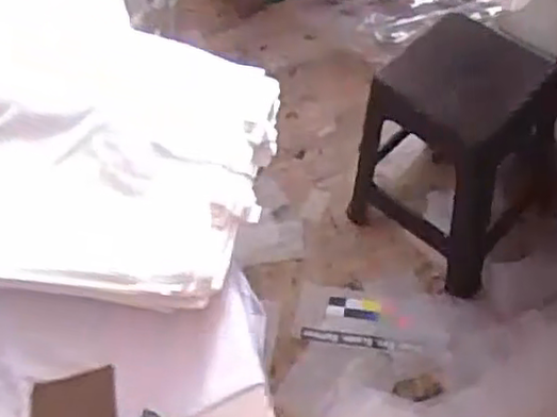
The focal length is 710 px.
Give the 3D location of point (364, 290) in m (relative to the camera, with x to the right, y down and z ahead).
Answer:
(0.195, 0.180, 1.582)

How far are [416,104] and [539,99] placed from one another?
0.243 meters

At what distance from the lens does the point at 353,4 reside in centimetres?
207.0

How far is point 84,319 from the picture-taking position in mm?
724

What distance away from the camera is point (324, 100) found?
1936mm

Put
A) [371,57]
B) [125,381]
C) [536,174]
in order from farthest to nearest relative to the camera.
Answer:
[371,57], [536,174], [125,381]

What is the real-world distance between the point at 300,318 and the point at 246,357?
849 mm

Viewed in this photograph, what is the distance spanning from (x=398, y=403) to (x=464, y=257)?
1.068 ft

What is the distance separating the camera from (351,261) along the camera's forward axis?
1.627 m

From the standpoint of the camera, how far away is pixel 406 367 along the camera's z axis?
147.2 cm

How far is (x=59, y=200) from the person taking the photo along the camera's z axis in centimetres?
79.2

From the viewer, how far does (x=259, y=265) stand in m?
1.602

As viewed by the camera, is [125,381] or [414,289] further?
[414,289]

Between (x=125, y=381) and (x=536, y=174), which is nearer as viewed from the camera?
(x=125, y=381)

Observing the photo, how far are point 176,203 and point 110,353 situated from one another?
6.17 inches

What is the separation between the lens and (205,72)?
955 mm

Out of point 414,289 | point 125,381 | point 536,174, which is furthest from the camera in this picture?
point 414,289

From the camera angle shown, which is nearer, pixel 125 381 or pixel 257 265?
pixel 125 381

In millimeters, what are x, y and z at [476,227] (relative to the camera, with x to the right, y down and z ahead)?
(416, 41, 1457)

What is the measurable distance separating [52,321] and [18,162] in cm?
19.0

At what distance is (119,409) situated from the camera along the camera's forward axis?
674mm

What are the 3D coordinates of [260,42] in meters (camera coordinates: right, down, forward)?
(-0.042, -0.475, 2.068)

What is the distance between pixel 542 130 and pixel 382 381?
600 millimetres
